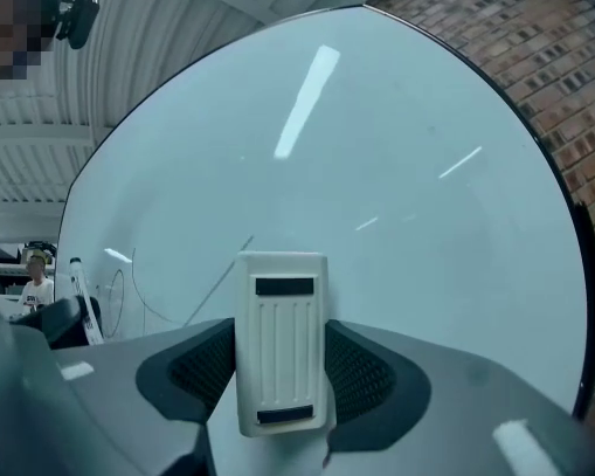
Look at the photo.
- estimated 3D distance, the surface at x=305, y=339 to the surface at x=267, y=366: 1 in
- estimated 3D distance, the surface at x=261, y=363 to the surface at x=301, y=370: 1 in
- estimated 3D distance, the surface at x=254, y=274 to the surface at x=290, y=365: 2 in
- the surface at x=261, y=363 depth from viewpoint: 3 in
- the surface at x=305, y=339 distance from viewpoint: 4 in
